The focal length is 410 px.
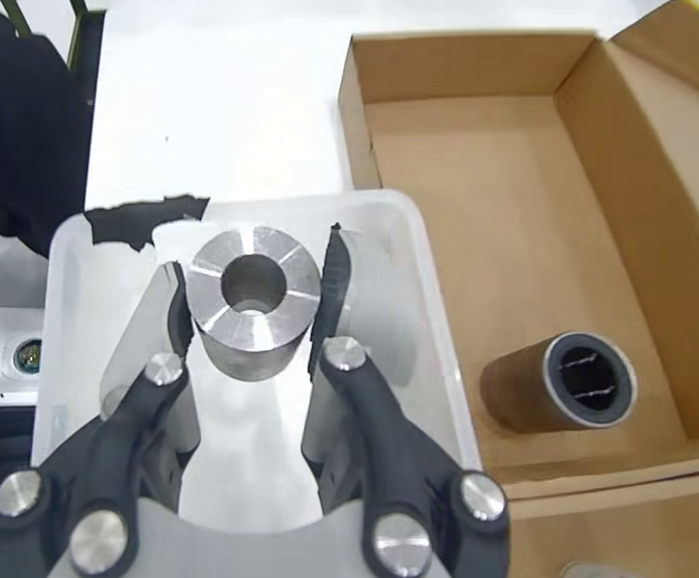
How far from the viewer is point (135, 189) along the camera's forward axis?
0.305 metres

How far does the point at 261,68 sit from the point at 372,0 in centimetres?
15.5

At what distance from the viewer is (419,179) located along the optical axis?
1.133 feet

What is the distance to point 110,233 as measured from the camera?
20.2cm

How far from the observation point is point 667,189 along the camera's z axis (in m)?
0.311

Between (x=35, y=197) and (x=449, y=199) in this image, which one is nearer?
(x=449, y=199)

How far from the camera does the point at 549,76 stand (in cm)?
37.9

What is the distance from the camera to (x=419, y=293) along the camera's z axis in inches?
8.47

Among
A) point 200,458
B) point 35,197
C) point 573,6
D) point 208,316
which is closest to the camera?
point 208,316

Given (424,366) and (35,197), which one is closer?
(424,366)

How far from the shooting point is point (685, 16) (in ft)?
1.104

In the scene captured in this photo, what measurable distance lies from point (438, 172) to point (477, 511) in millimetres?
313

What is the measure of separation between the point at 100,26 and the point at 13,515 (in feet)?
3.988

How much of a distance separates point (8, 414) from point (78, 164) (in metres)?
0.326

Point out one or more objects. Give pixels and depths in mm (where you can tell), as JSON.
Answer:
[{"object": "cardboard box", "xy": [503, 189], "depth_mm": 355}, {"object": "dark sleeve", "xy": [557, 386], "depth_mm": 231}, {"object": "clear tray", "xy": [284, 198]}, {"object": "metal cylinder", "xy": [253, 327], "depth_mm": 108}]

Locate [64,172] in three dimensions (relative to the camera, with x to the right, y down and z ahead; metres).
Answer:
(-0.340, -0.139, 0.420)

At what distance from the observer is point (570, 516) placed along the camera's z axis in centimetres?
27.8

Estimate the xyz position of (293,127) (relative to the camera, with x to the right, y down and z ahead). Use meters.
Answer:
(-0.051, -0.145, 0.351)
